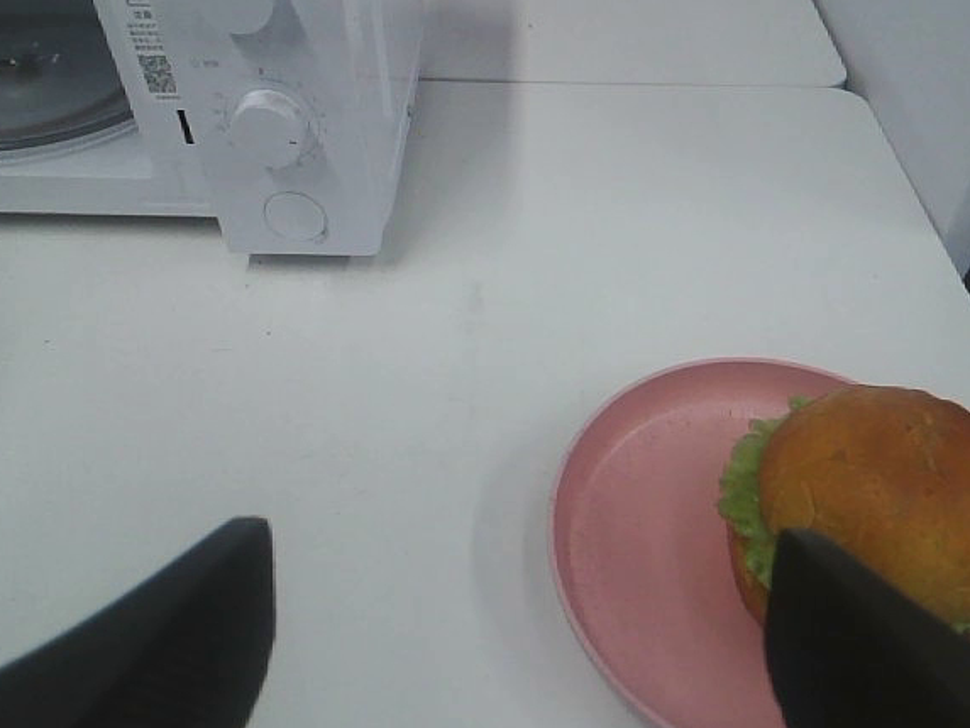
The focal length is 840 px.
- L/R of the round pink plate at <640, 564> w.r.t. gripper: right
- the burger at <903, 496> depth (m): 0.304
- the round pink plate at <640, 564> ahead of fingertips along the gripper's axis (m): 0.230
